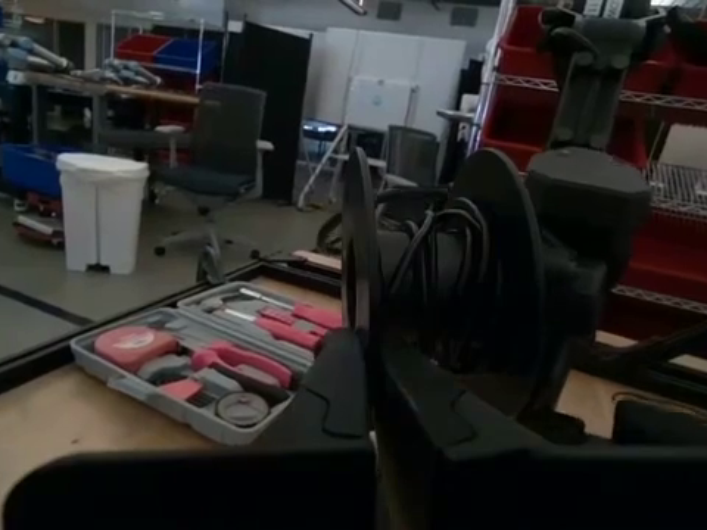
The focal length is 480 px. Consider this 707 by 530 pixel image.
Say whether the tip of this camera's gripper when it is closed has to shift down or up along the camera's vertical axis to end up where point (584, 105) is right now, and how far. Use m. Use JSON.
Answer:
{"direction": "up", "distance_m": 0.139}

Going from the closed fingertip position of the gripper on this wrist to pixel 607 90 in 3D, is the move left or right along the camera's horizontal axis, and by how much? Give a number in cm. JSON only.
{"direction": "right", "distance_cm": 18.2}

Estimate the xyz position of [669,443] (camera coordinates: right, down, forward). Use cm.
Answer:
(11.0, 6.2, 16.9)

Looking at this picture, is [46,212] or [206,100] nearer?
[46,212]

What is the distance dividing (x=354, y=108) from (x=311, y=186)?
2.792 ft

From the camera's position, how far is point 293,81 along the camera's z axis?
3.800 metres

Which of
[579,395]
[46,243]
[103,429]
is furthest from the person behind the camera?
[46,243]

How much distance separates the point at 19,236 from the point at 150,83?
148.3cm

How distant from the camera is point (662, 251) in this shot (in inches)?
72.50

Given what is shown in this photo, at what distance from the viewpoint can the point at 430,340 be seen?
127mm

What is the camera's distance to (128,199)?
2435 mm

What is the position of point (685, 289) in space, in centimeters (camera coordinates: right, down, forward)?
(113.6, 8.4, 166.9)

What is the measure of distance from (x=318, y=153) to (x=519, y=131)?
3.179 m

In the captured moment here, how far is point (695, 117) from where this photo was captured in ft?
5.048

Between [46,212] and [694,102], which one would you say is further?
[46,212]

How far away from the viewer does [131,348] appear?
411 millimetres

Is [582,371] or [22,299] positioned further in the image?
[22,299]

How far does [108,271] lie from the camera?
257.8 cm

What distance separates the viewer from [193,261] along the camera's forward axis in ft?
9.765

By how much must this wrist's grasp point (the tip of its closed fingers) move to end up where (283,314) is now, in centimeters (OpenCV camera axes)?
(-8.8, 3.8, 44.7)

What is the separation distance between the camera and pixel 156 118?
360.6 centimetres

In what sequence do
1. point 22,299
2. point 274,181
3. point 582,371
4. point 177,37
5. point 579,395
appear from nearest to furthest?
1. point 579,395
2. point 582,371
3. point 22,299
4. point 274,181
5. point 177,37

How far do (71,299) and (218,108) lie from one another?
1656 millimetres

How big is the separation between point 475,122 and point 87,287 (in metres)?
2.000

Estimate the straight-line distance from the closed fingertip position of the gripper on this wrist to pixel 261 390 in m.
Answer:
0.314

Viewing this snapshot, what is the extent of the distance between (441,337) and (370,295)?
0.035 metres

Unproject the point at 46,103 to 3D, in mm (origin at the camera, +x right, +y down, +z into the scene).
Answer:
(-2131, -1118, 3194)
